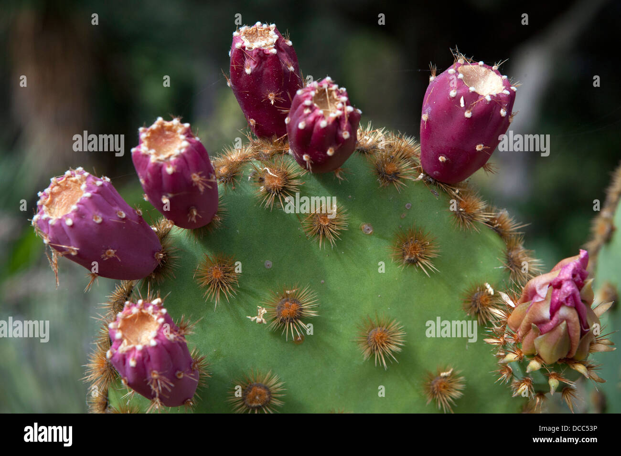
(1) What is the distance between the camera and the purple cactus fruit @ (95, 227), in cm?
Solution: 38.0 cm
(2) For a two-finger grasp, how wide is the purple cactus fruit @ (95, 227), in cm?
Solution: 3.9 cm
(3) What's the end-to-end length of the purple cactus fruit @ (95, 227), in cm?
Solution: 6.5 cm
